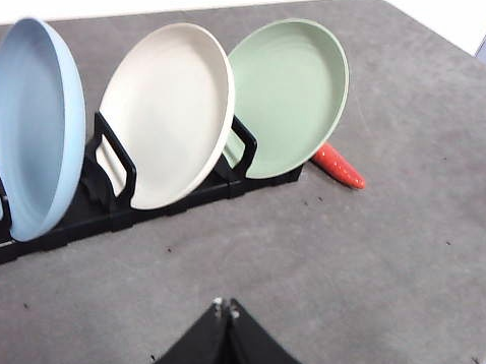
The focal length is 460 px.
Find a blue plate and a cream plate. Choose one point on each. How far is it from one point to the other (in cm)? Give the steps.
Blue plate: pixel (34, 129), depth ≈ 45.9 cm
Cream plate: pixel (166, 113), depth ≈ 52.6 cm
Gap in the image plane ≈ 12.6 cm
Depth gap = 52.6 - 45.9 = 6.7 cm
Distance = sqrt(gap in the image plane^2 + depth gap^2) = sqrt(12.6^2 + 6.7^2) = 14.3 cm
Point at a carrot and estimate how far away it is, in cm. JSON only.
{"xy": [341, 167], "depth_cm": 60.3}
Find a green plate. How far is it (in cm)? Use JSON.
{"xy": [287, 97], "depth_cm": 56.8}
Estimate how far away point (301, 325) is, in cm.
44.9
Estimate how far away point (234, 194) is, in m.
0.553
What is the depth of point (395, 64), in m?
0.878
